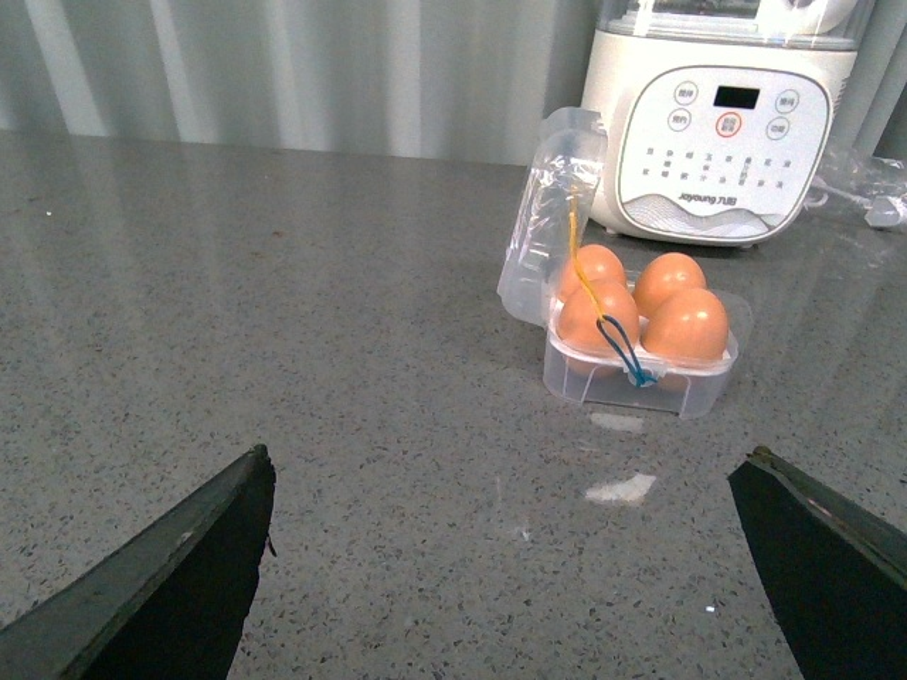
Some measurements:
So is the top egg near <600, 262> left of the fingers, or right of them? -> Right.
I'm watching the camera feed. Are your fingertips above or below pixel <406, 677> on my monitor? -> Above.
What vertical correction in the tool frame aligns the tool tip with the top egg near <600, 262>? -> 2.1 inches down.
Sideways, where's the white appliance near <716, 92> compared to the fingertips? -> 7.7 inches right.
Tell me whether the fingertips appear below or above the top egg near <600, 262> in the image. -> Below.
